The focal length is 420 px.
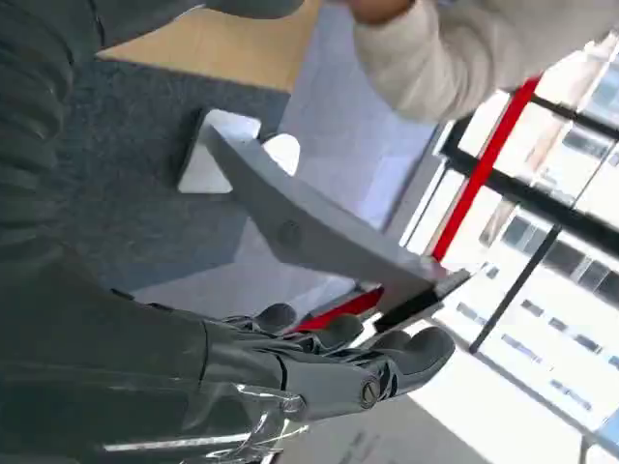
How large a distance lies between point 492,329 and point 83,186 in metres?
3.341

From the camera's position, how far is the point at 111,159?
132.4 centimetres

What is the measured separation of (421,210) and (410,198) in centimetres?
17.3

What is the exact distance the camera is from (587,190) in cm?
295.1

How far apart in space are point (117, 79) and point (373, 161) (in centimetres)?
189.0

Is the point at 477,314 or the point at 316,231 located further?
the point at 477,314

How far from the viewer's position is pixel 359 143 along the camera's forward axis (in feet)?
8.339

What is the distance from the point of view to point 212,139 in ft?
5.034

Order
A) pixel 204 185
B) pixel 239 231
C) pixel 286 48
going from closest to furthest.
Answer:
pixel 286 48 → pixel 204 185 → pixel 239 231

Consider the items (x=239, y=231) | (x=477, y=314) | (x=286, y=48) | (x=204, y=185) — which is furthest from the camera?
(x=477, y=314)

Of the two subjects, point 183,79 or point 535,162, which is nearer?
point 183,79

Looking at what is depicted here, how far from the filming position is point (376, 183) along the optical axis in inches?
119.81

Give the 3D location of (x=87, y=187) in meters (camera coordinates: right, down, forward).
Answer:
(-0.674, -0.137, 1.320)

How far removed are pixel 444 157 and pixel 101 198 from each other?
2922 millimetres

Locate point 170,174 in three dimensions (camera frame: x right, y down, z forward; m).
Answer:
(-0.494, -0.207, 1.537)

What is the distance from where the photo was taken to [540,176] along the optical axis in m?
3.166

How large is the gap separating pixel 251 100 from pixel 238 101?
71 mm

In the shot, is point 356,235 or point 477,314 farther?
point 477,314

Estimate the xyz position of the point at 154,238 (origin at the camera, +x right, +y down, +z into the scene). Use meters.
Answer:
(-0.598, 0.025, 1.665)

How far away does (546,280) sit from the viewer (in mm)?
3227

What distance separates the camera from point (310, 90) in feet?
6.284

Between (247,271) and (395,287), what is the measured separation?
1.310 m

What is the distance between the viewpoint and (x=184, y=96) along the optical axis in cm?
138.8
